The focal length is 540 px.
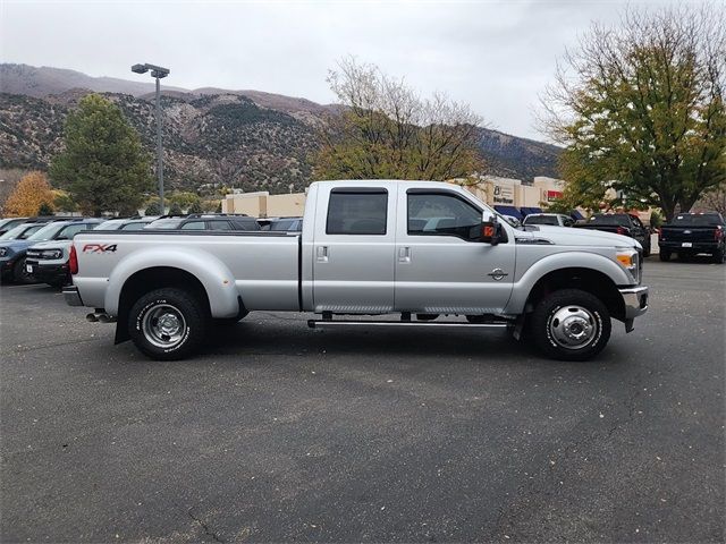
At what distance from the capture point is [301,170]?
3100 inches

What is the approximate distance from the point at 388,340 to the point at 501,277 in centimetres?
184

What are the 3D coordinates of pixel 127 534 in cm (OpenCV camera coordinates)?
(-122, 136, 283)

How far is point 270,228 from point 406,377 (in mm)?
10775

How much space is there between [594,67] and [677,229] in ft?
30.4

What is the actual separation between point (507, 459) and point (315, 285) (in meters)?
3.00

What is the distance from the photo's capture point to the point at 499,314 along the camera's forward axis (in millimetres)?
6059

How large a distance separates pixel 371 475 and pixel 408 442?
56cm

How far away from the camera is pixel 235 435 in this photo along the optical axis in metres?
4.06

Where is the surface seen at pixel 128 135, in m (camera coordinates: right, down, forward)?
(-17.79, -10.38, 41.34)

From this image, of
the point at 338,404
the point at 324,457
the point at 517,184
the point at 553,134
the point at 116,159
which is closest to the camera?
the point at 324,457

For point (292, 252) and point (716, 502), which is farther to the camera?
point (292, 252)

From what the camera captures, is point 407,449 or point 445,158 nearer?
point 407,449

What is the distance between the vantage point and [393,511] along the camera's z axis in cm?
303

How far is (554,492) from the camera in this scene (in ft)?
10.6

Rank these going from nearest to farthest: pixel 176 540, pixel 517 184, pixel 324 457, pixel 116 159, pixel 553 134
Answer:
pixel 176 540 < pixel 324 457 < pixel 553 134 < pixel 116 159 < pixel 517 184

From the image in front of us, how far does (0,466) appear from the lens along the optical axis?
3.61 m

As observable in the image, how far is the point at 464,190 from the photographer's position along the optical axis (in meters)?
6.21

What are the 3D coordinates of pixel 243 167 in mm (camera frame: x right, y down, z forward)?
(-17531, -15371, 79750)

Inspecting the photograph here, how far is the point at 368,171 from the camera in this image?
87.1 feet

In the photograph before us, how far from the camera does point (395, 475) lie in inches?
135

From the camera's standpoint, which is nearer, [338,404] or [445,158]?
[338,404]

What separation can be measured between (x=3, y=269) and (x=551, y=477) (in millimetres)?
14549
